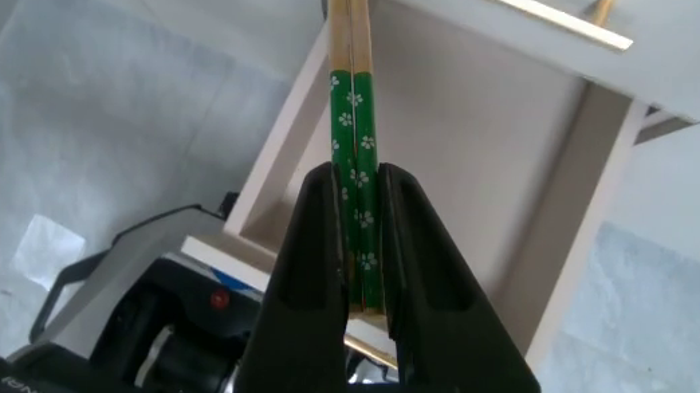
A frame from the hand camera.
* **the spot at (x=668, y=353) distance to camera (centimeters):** 89.0
